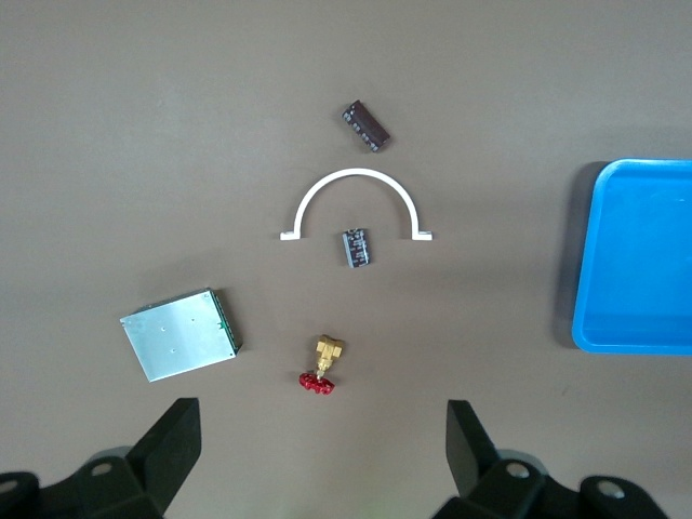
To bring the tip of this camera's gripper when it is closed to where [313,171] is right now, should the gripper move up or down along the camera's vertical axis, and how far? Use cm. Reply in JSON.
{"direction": "up", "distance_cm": 18.4}

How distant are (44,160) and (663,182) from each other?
820 millimetres

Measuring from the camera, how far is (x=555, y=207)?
56.5 centimetres

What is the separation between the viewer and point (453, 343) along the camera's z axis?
1.989ft

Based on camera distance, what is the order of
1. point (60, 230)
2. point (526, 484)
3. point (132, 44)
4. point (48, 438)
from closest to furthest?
point (526, 484), point (132, 44), point (60, 230), point (48, 438)

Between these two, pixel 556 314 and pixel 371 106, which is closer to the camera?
pixel 371 106

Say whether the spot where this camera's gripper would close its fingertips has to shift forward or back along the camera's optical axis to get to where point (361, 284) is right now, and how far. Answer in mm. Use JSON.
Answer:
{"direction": "forward", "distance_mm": 422}

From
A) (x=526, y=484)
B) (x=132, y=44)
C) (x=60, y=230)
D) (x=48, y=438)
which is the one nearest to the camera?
(x=526, y=484)

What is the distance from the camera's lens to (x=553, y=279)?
0.587m

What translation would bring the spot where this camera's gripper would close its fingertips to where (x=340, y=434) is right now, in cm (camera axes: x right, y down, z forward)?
(-0.4, 19.7, 47.3)

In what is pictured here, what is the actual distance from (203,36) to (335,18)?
0.165 m

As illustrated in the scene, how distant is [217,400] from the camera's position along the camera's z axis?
24.54 inches

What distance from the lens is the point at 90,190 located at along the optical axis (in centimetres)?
55.5

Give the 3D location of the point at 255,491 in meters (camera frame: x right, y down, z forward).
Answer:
(-0.148, 0.360, 0.659)

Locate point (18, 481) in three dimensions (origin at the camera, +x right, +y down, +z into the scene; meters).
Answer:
(-0.079, 0.052, 0.100)

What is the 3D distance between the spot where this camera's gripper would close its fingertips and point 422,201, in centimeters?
43.7

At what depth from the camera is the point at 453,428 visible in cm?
14.1

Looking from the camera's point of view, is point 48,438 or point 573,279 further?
point 48,438

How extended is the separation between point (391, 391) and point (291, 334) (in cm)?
17.3

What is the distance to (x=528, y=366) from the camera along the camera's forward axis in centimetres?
61.5

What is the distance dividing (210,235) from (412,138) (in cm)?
29.9

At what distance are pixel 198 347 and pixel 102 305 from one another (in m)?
0.157

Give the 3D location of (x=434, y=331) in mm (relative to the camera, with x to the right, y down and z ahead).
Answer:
(122, 97, 602)

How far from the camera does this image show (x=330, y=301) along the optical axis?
1.940ft

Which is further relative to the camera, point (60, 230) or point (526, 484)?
point (60, 230)

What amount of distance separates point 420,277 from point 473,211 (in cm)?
11.4

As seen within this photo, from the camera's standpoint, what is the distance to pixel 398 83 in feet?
1.734
